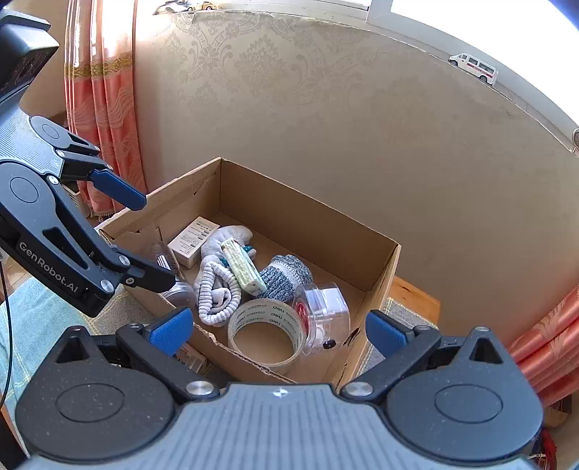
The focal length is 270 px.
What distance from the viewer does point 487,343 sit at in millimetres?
67

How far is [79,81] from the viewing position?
0.634 meters

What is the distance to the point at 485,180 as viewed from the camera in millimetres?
422

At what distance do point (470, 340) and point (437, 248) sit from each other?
1.940ft

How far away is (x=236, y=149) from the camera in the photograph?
2.399 ft

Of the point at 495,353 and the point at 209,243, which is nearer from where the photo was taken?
the point at 495,353

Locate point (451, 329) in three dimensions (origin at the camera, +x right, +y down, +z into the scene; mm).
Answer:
(513, 242, 662)

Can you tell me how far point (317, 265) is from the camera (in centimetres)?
40.6

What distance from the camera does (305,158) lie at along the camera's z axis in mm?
635

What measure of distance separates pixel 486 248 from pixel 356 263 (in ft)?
1.302

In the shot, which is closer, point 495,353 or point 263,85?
point 495,353

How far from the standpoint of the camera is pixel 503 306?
1.715ft

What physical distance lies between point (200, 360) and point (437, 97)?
577mm

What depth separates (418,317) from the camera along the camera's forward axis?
0.370m

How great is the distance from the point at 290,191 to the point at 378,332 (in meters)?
0.271

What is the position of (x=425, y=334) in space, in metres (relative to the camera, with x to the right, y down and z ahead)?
(0.050, 0.029, 0.079)

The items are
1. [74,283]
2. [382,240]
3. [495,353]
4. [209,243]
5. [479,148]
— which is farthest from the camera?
[479,148]
